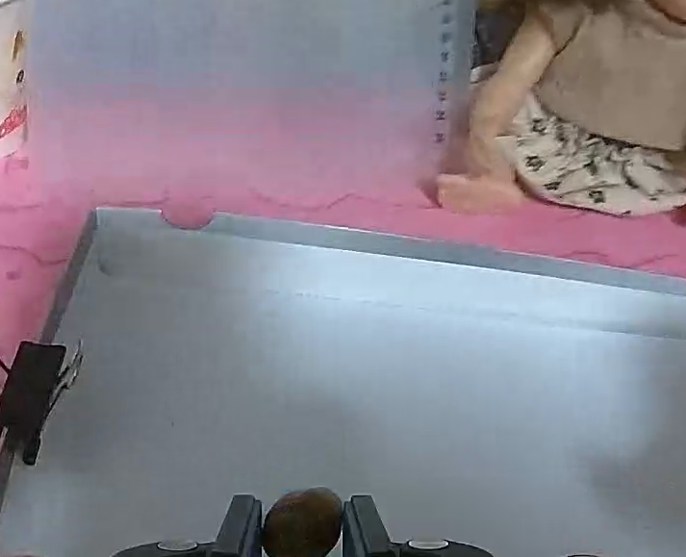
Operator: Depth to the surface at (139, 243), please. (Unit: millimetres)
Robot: About 273 millimetres
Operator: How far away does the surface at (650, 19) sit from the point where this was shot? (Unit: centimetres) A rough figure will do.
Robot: About 34 centimetres
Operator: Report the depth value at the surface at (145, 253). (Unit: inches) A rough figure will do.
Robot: About 11 inches
